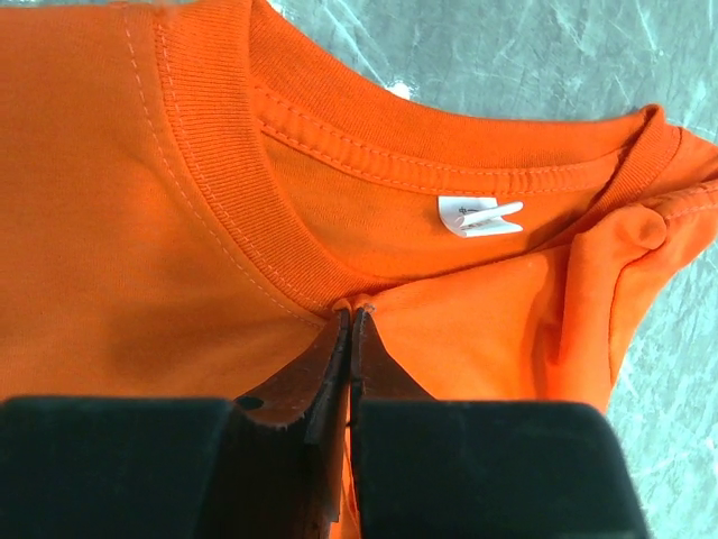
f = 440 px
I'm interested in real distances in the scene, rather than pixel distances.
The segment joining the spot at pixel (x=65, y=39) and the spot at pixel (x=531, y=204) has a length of 15.2 centimetres.
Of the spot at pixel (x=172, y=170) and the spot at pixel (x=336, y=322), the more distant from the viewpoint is the spot at pixel (x=336, y=322).
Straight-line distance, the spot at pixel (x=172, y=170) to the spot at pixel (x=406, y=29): 8.4 centimetres.
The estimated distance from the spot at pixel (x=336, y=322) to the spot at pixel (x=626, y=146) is 15.2 centimetres.
